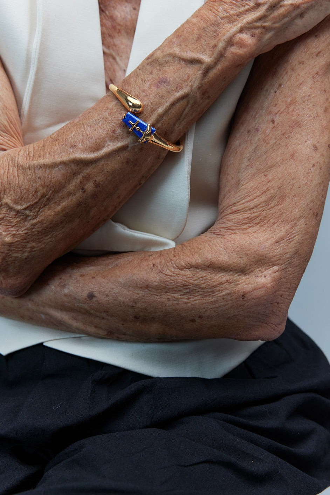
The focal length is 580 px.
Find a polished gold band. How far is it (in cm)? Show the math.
Pixel: (137, 109)
Edges: (111, 84), (176, 152)
Size in the image = sqrt((176 - 111)^2 + (152 - 84)^2) = 94 px
Real size: about 6.5 cm
Depth = focal length * real size / size in the image = 580 * 6.5 / 94 = 40.1 cm
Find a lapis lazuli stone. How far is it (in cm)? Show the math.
Pixel: (135, 123)
Edges: (123, 116), (153, 133)
Size in the image = sqrt((153 - 123)^2 + (133 - 116)^2) = 34 px
Real size: about 2.3 cm
Depth = focal length * real size / size in the image = 580 * 2.3 / 34 = 39.2 cm
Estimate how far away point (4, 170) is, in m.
0.41
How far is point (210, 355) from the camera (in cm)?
48.4
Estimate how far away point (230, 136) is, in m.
0.46
